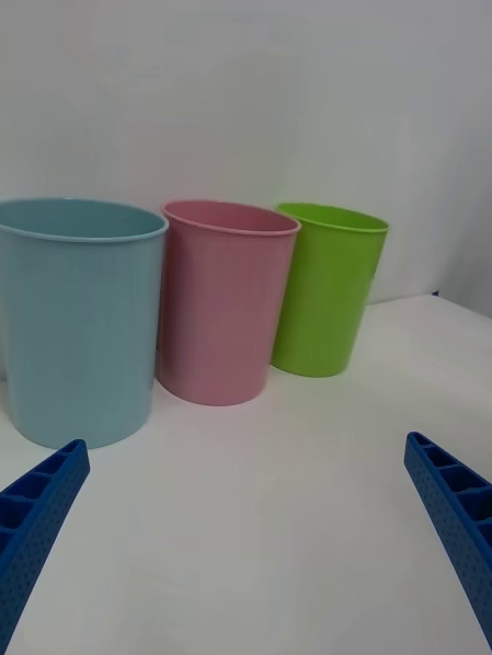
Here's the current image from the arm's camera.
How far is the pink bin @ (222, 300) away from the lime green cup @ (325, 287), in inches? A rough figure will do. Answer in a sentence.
It comes to 7 in.

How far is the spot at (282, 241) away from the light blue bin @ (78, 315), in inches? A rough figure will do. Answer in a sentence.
It comes to 9 in.

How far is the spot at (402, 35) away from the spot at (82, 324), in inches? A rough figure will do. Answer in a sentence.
It comes to 27 in.

